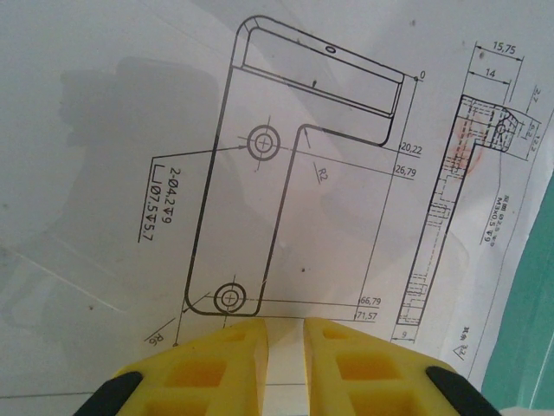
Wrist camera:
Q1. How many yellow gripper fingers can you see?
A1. Two

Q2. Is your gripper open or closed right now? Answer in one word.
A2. Open

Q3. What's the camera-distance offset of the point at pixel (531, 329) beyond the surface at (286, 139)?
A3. About 4.9 cm.

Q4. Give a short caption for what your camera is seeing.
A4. Technical drawing below a yellow gripper

